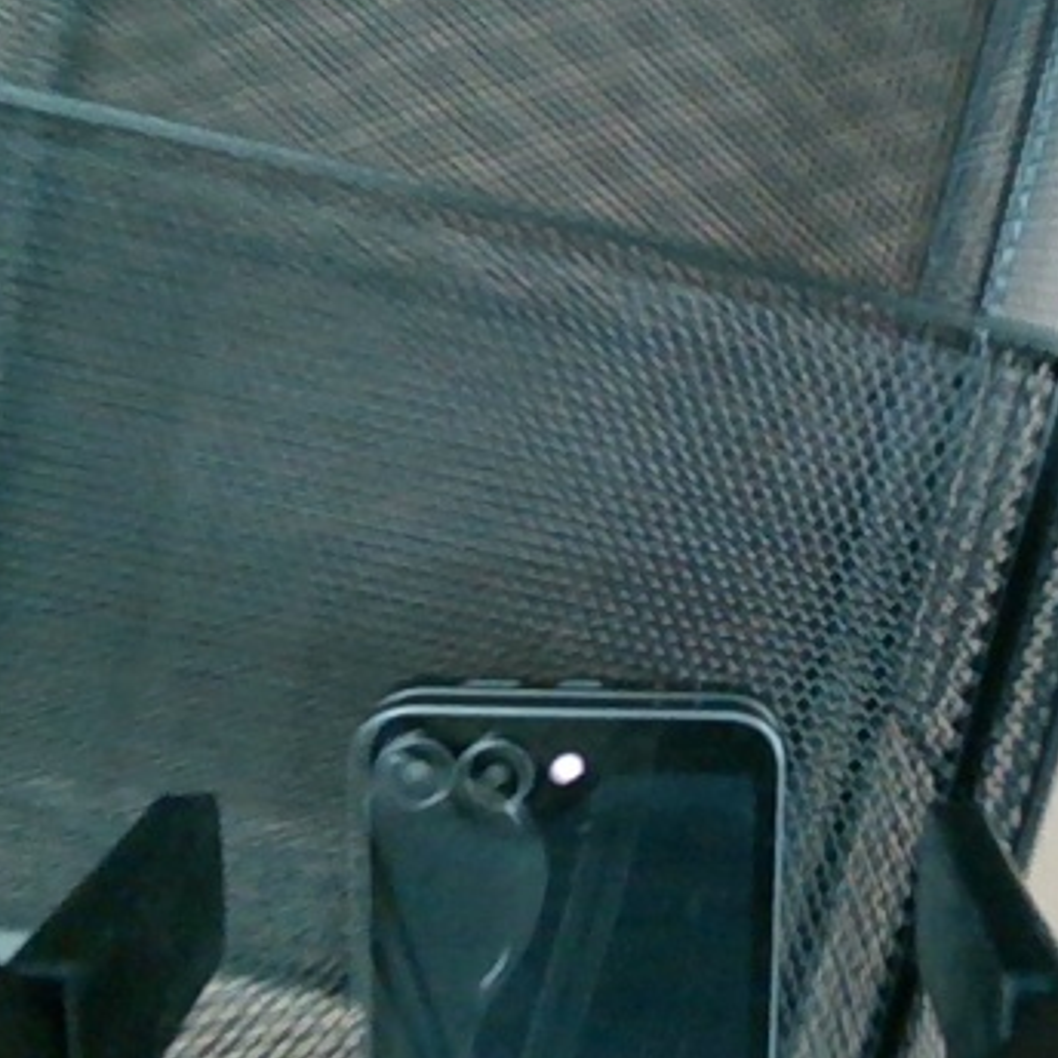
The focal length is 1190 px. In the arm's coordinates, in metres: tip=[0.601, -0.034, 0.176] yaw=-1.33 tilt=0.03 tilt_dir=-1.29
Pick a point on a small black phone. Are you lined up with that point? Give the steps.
Small black phone: at (567, 905)
Going straight down, the gripper lands at: (587, 737)
Offset right in the picture: about -0.004 m
Offset up in the picture: about -0.029 m
Picture right, in the arm's axes = (cos(yaw), sin(yaw)) = (cos(-1.33), sin(-1.33)) = (0.238, -0.971)
Picture up, in the arm's axes = (-sin(yaw), cos(yaw)) = (0.971, 0.238)
Move = offset right * picture right + offset up * picture up = -0.004 * (0.238, -0.971) + (-0.029) * (0.971, 0.238) = (-0.029, -0.003) m
New position = tip + move = (0.601, -0.034) + (-0.029, -0.003) = (0.572, -0.037) m
Distance to move = sqrt((-0.029)^2 + (-0.003)^2) = 0.029 m
Lined up (within 0.02 m)? 0.029 >= 0.02, so no
